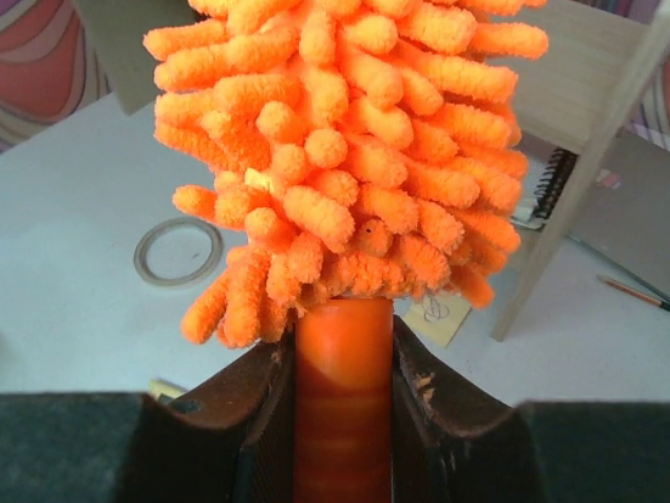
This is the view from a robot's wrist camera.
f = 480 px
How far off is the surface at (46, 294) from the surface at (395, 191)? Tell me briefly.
approx 530 millimetres
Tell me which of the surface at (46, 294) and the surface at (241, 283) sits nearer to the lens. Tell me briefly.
The surface at (241, 283) sits closer.
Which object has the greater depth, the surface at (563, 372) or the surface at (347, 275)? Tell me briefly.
The surface at (563, 372) is further.
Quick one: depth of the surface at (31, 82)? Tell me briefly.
689 millimetres or so.
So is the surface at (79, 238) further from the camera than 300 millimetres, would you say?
Yes
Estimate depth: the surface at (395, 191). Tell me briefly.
96 millimetres from the camera.
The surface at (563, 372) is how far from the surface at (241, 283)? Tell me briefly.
About 434 millimetres.
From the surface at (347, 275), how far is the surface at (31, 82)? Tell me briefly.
Roughly 767 millimetres.
